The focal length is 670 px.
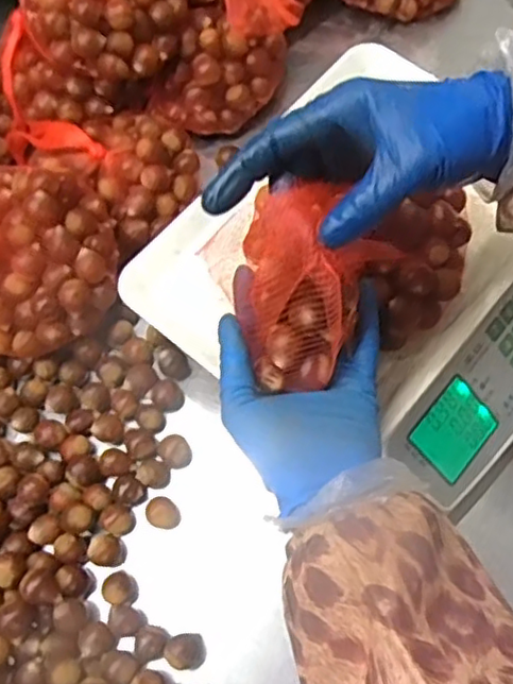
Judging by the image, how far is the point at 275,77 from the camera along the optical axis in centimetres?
59.0

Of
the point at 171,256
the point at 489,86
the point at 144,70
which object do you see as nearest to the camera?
the point at 489,86

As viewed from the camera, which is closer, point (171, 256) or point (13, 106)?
point (171, 256)

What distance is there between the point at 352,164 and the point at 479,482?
24.9cm

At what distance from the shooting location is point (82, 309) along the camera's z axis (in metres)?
0.500

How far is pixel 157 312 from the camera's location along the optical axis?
1.491 feet

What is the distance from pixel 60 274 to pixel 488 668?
376mm

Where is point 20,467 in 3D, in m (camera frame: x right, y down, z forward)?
(-0.171, 0.093, 0.500)

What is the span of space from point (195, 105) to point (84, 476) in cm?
32.1

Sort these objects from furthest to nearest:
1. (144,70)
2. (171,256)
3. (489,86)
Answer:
(144,70) > (171,256) > (489,86)

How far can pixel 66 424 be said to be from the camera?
1.697 feet

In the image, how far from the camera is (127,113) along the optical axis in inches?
22.83

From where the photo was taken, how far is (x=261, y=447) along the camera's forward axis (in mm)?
345

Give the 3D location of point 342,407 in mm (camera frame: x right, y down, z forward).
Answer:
(47, 36, 358)

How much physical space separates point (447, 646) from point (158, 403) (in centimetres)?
30.0

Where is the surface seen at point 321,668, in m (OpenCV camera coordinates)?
(0.029, 0.146, 0.291)

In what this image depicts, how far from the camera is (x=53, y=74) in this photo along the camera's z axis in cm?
56.4

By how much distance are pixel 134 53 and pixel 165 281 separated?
0.205m

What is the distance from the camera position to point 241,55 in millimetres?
577

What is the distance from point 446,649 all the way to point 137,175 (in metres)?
0.415

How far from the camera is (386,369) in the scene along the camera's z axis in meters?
0.436
